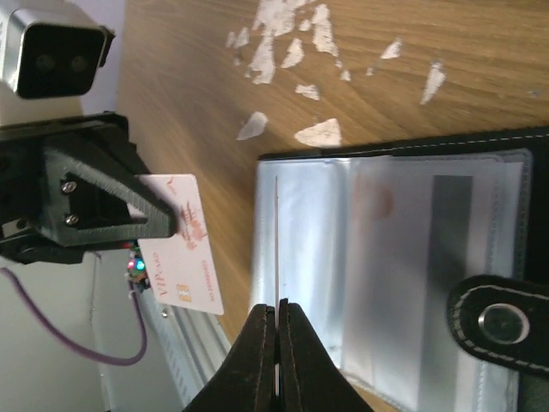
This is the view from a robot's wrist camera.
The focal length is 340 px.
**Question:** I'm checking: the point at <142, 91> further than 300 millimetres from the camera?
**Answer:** Yes

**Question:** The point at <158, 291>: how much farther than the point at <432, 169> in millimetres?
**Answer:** 99

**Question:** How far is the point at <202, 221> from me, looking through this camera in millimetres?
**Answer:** 176

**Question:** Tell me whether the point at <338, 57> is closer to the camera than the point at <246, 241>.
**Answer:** Yes

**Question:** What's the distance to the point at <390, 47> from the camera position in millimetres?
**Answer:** 135

